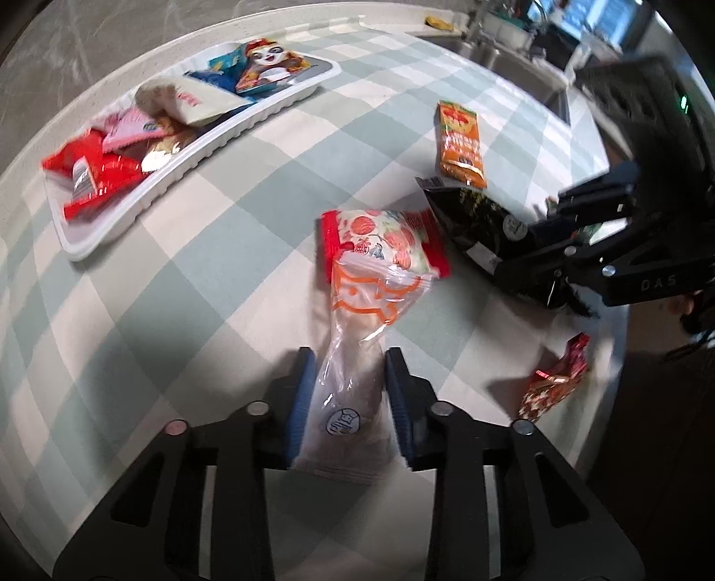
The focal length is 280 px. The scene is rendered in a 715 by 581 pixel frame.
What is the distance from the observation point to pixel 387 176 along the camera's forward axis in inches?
7.25

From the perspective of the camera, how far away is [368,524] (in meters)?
0.099

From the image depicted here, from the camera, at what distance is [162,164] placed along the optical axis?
0.148m

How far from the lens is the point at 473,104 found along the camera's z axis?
0.872 ft

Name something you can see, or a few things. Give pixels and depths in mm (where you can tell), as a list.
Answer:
- steel sink (514, 58)
- red-and-white strawberry packet (384, 237): 144 mm
- small red patterned packet (559, 380): 112 mm

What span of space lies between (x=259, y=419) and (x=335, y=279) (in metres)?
0.079

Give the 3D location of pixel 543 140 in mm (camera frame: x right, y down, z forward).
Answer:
(267, -203, 270)

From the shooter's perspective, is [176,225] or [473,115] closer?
[176,225]

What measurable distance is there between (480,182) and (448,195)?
8.1 cm

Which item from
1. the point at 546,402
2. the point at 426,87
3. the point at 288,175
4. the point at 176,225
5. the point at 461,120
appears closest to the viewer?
the point at 546,402

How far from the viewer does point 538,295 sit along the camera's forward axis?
14.4 cm

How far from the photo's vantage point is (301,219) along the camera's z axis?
160mm

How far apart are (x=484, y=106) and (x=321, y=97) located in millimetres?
216

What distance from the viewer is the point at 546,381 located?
0.381 feet

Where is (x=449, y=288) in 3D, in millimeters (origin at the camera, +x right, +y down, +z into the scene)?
(59, 0, 156)

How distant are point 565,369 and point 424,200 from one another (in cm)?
14.4

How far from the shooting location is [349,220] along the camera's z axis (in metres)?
0.148

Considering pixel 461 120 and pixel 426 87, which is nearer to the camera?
pixel 461 120
